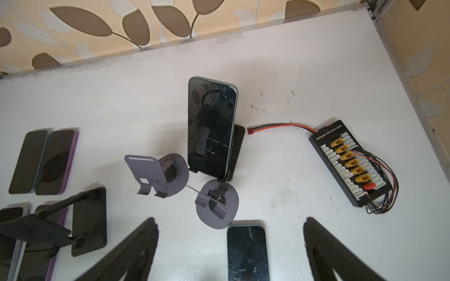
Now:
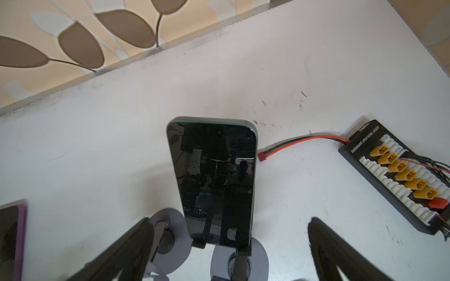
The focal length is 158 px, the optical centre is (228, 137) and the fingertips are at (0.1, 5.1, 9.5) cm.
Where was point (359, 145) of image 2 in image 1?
[323, 135]
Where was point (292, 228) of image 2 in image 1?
[261, 185]
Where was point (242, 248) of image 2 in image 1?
[221, 177]
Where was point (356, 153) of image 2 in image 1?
[320, 141]
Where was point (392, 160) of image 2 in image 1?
[343, 149]
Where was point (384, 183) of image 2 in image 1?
[335, 166]
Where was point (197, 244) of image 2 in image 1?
[193, 170]
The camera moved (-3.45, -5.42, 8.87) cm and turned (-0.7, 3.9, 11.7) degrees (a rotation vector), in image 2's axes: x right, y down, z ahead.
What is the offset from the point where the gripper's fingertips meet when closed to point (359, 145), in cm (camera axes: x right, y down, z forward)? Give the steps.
In image 1: (323, 135)
Lens distortion: small
Corrected for the turn = (323, 135) rotated by (0.7, -3.9, -11.7) degrees = (307, 116)
Disparity in x = 307 − 359 = -52 px
Pixels from centre = 307 − 228 = 79 px
Depth = (focal length × move right − pixels from centre × move ahead) / disparity = (158 × (-3.45) − 79 × 8.87) / (-52) = (-545.1 − 700.73) / (-52) = -1245.83 / (-52) = 24.0 cm
Right of the camera = (x − centre x) × depth / focal length = (359 − 228) × 24.0 / 158 = 19.9 cm
Down from the camera = (y − centre y) × depth / focal length = (145 − 137) × 24.0 / 158 = 1.2 cm
From the fingertips = (right, down, depth) − fingertips = (19.9, 1.2, 24.0) − (0.1, 5.1, 9.5) = (19.8, -3.9, 14.5) cm
Between the fingers? no
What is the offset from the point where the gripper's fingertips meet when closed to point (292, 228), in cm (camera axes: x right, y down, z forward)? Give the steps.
In image 1: (261, 185)
Lens distortion: small
Corrected for the turn = (261, 185) rotated by (0.7, -3.9, -11.7) degrees = (259, 176)
Disparity in y = 176 − 228 = -52 px
Pixels from centre = 176 − 137 = 39 px
Depth = (focal length × move down − pixels from centre × move ahead) / disparity = (158 × (-5.42) − 39 × 8.87) / (-52) = (-856.36 − 345.93) / (-52) = -1202.29 / (-52) = 23.1 cm
Right of the camera ≈ 9.3 cm
Down from the camera ≈ 12.5 cm
From the fingertips = (right, down, depth) − fingertips = (9.3, 12.5, 23.1) − (0.1, 5.1, 9.5) = (9.2, 7.4, 13.6) cm
Between the fingers? no
